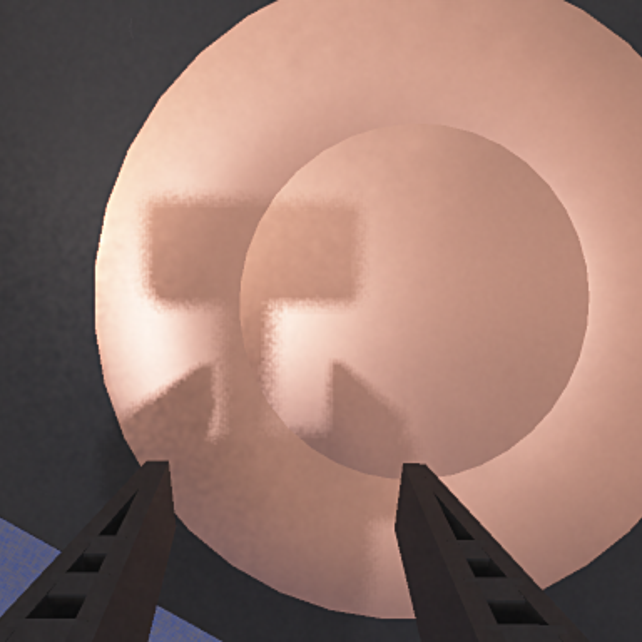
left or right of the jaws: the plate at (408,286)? Right
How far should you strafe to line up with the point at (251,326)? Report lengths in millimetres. 14 mm to the left
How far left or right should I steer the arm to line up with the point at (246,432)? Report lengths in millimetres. 16 mm to the left
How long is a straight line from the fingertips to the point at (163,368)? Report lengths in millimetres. 112 mm
